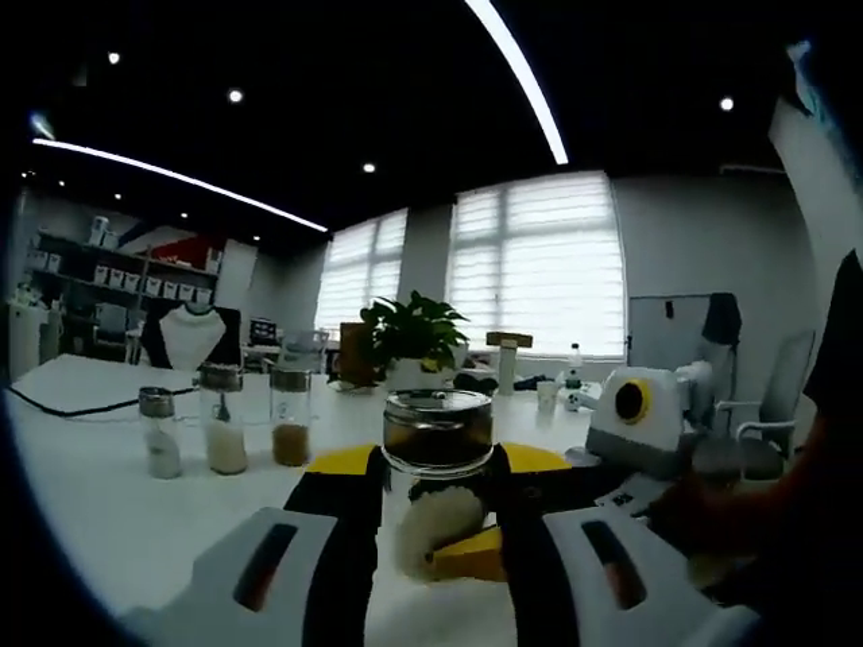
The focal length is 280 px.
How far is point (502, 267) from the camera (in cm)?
263.7
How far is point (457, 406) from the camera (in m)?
0.094
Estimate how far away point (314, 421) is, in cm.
50.6
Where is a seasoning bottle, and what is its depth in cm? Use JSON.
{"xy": [289, 384], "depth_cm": 29.5}
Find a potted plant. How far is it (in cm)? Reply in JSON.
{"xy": [411, 340], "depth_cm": 96.5}
